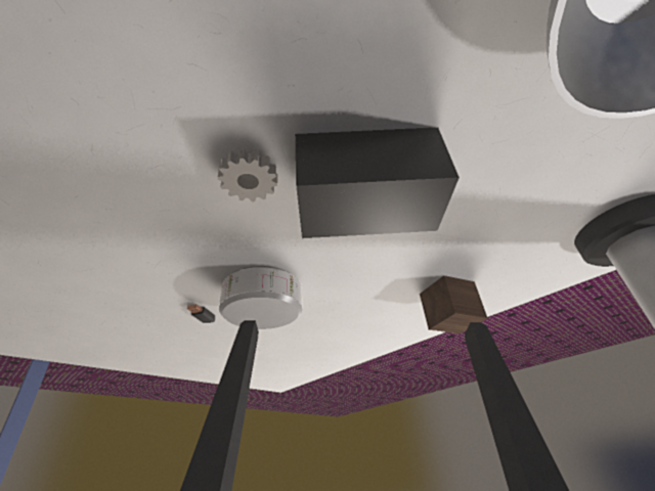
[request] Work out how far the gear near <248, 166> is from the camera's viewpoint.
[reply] 0.226 metres.
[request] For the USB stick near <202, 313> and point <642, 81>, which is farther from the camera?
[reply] The USB stick near <202, 313>.
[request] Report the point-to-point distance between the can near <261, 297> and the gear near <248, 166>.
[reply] 0.140 metres.
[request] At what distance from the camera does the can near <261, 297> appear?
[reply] 0.323 metres.
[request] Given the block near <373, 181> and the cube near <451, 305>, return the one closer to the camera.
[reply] The block.
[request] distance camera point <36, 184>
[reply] 0.240 metres.
